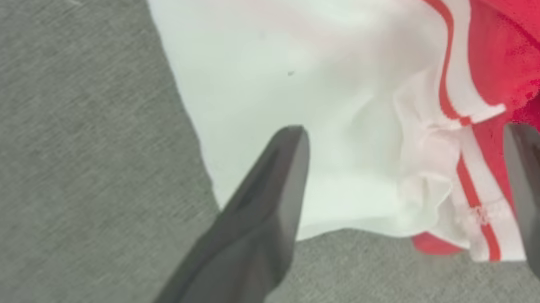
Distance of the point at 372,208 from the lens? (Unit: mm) 169 mm
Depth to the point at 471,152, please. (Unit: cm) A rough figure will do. 15 cm
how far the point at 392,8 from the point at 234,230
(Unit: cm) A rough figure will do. 10 cm
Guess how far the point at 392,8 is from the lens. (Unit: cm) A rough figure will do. 16 cm
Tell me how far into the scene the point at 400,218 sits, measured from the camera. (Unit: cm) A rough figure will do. 17 cm
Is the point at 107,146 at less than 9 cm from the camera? no
